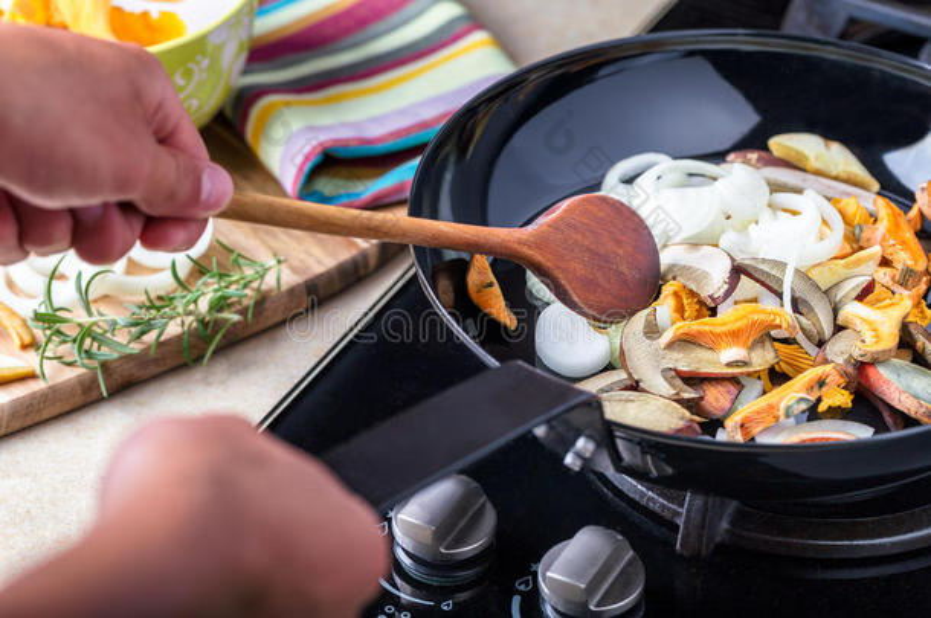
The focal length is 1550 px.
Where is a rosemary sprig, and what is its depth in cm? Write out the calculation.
Position in the image: (151, 315)
Edge pixels: (38, 345), (280, 281)
Size in the image = √((280 - 38)² + (345 - 281)²) = 250 px
Actual size ≈ 12.5 cm
Distance from the camera = focal length × actual size / size in the image = 1550 × 12.5 / 250 = 77.5 cm
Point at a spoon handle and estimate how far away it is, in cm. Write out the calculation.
Position in the image: (370, 223)
Edge pixels: (226, 208), (516, 241)
Size in the image = √((516 - 226)² + (241 - 208)²) = 292 px
Actual size ≈ 12.4 cm
Distance from the camera = focal length × actual size / size in the image = 1550 × 12.4 / 292 = 65.8 cm
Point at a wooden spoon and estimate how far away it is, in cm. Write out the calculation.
Position in the image: (548, 247)
Edge pixels: (231, 202), (658, 266)
Size in the image = √((658 - 231)² + (266 - 202)²) = 432 px
Actual size ≈ 20.5 cm
Distance from the camera = focal length × actual size / size in the image = 1550 × 20.5 / 432 = 73.6 cm
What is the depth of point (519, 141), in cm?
79.6
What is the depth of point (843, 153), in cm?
81.8
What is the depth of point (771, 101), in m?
0.838
